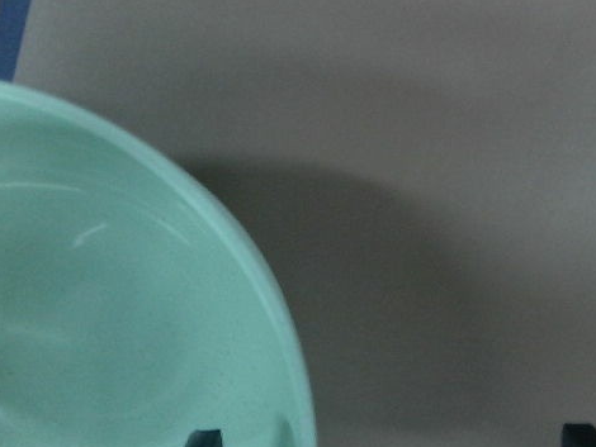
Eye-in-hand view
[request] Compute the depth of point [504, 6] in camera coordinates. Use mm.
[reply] 172
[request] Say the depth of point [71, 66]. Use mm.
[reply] 194
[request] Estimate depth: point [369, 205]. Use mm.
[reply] 185
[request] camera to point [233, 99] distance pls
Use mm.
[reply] 187
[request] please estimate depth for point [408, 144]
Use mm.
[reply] 180
